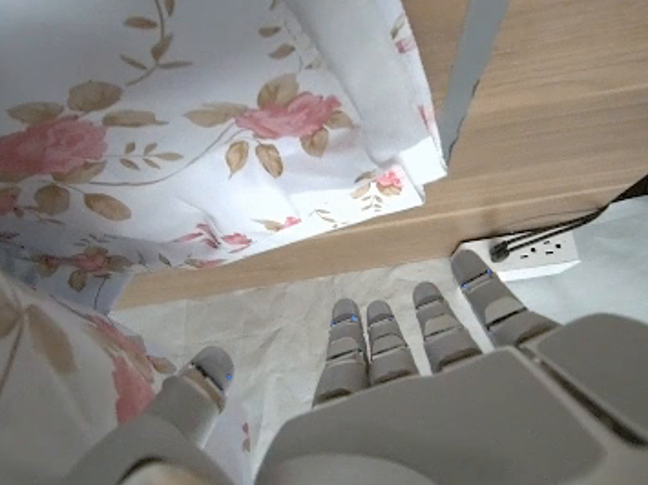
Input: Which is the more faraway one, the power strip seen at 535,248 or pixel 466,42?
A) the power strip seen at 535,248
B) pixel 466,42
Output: A)
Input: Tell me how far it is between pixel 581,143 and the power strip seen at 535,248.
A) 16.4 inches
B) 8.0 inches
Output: B)
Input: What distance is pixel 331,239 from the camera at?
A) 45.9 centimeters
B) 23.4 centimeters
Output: A)
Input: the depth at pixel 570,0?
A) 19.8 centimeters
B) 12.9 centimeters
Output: A)
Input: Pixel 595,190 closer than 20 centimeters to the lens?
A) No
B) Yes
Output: A)
